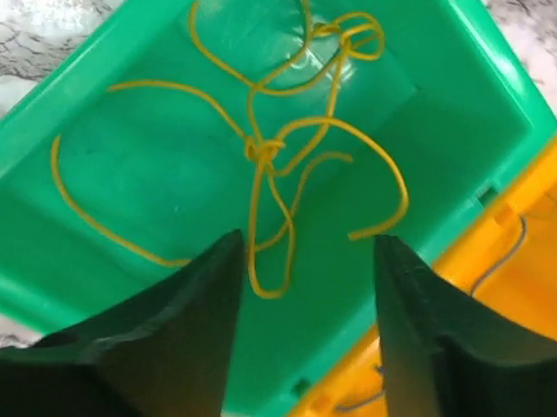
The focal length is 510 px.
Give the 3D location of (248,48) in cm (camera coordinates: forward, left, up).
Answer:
(19.7, 1.1, 6.3)

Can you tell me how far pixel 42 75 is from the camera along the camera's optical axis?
18.8 centimetres

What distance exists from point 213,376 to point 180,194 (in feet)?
0.376

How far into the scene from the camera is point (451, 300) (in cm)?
9.1

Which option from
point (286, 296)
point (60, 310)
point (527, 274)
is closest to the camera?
point (60, 310)

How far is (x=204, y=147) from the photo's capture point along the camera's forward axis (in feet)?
0.685

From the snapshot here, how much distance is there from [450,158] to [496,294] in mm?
127

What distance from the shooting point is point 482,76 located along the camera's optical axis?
0.494ft

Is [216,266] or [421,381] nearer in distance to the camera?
[421,381]

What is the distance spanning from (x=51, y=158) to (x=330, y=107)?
0.110 meters

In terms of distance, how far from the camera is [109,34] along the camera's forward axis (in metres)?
0.116

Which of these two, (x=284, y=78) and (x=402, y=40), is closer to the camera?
(x=402, y=40)

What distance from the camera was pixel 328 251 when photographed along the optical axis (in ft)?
0.643

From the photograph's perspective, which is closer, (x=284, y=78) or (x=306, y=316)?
(x=306, y=316)

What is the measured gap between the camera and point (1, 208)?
187 mm

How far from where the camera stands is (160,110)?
0.199 metres

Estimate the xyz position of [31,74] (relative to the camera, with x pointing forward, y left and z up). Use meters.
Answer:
(0.187, 0.087, 0.048)

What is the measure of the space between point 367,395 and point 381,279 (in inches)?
6.94

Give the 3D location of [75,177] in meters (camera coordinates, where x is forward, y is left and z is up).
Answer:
(0.203, 0.077, 0.012)

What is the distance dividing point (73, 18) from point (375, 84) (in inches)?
4.72

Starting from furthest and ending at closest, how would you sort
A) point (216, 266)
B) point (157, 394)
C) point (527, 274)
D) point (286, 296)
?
point (527, 274) → point (286, 296) → point (216, 266) → point (157, 394)

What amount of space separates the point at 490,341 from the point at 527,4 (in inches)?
8.38

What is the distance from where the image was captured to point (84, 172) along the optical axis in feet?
0.665
